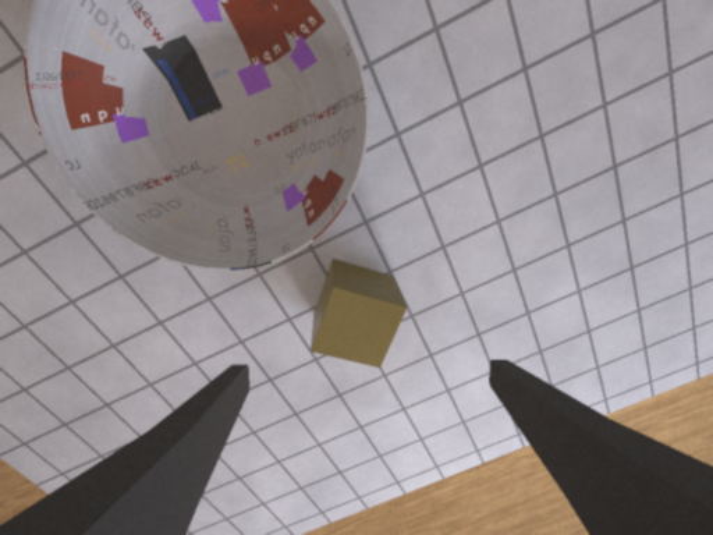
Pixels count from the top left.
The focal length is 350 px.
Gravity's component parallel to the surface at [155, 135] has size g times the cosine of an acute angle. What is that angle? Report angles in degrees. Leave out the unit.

45

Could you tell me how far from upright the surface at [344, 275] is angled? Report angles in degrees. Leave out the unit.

0

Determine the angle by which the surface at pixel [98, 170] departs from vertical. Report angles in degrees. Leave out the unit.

26

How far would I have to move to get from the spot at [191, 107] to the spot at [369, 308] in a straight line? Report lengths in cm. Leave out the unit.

16.0

